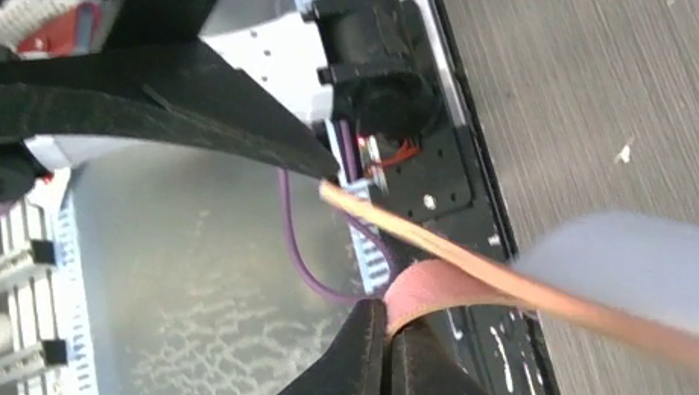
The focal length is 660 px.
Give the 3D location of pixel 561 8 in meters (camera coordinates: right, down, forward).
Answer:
(0.172, -0.153, 0.527)

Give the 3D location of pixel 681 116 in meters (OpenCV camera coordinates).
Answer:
(0.244, -0.060, 0.467)

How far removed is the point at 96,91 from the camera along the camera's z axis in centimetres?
20.6

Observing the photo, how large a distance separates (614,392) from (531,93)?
241mm

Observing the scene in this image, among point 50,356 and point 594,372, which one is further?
point 50,356

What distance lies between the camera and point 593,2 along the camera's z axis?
0.515 metres

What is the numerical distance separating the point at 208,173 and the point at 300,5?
0.191 m

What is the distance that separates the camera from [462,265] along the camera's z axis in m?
0.135

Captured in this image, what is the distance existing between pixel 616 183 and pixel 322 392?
44.6cm

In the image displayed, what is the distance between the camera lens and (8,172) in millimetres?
417

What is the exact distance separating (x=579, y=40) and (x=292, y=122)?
0.348 meters

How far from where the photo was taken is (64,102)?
0.204 metres

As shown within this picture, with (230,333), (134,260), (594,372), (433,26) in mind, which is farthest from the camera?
(134,260)

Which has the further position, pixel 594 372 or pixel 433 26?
pixel 433 26

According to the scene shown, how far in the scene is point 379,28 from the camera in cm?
46.0

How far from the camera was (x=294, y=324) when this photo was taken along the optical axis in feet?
1.963

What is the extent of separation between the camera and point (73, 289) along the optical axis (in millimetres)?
749

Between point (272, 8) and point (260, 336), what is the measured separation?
325 mm

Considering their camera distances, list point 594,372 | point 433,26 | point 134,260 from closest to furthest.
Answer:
point 594,372 < point 433,26 < point 134,260

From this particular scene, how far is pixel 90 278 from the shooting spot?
0.738 meters

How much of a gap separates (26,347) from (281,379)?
32.4 cm

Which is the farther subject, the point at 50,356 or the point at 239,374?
the point at 50,356

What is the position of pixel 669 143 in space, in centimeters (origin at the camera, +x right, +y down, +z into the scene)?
(23.5, -4.0, 46.8)
